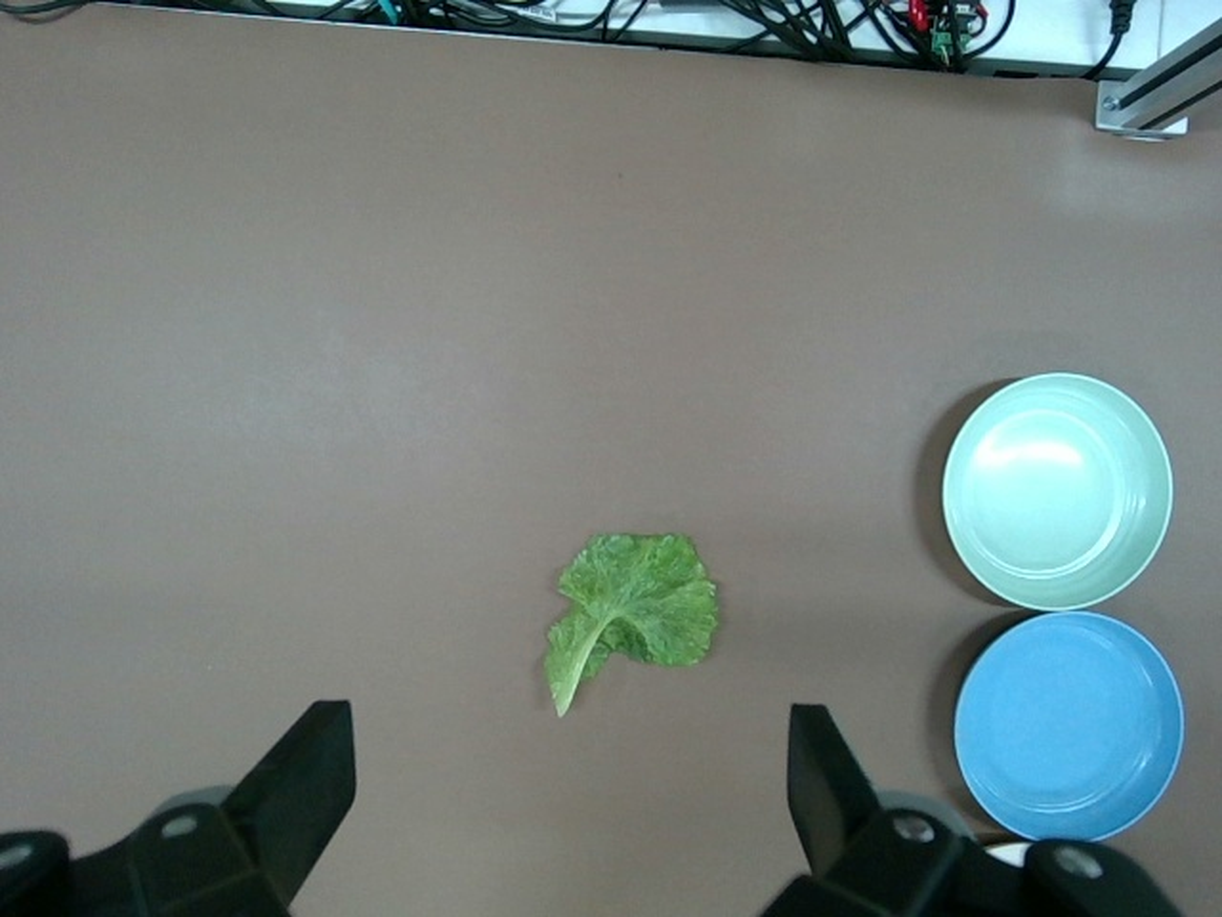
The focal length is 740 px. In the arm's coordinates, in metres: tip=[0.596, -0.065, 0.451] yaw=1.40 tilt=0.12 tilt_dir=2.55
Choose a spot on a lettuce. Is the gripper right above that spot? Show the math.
Lettuce: at (638, 591)
Where the gripper would land: (580, 553)
Gap right in the picture ≈ 0.048 m
Gap up in the picture ≈ -0.030 m
Picture right, in the arm's axes = (cos(yaw), sin(yaw)) = (cos(1.40), sin(1.40)) = (0.170, 0.985)
Picture up, in the arm's axes = (-sin(yaw), cos(yaw)) = (-0.985, 0.170)
Move = gap right · picture right + gap up · picture up = 0.048 · (0.170, 0.985) + (-0.030) · (-0.985, 0.170) = (0.038, 0.042) m
New position = tip + move = (0.596, -0.065) + (0.038, 0.042) = (0.634, -0.023) m
Distance to move = √(0.038² + 0.042²) = 0.057 m
Lined up (within 0.02 m)? 0.057 ≥ 0.02, so no
